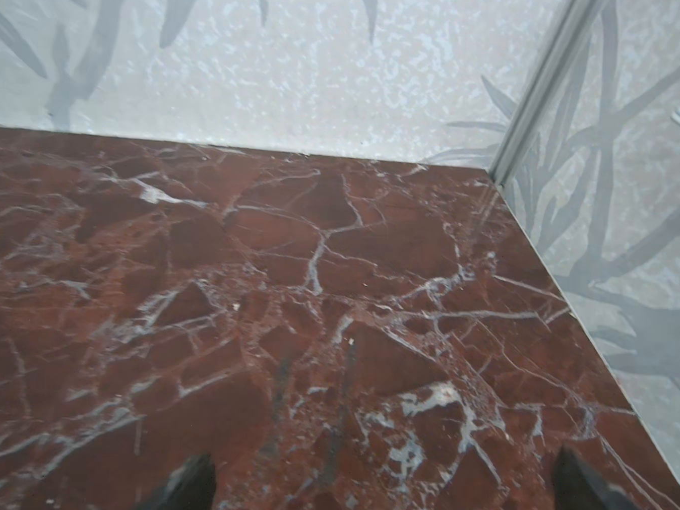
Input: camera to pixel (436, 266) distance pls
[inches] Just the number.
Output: 14.3
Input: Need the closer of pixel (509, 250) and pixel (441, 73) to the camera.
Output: pixel (509, 250)
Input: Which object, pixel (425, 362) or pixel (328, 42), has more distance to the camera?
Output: pixel (328, 42)
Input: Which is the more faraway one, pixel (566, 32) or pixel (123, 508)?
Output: pixel (566, 32)
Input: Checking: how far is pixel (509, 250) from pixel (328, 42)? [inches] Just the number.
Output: 12.7
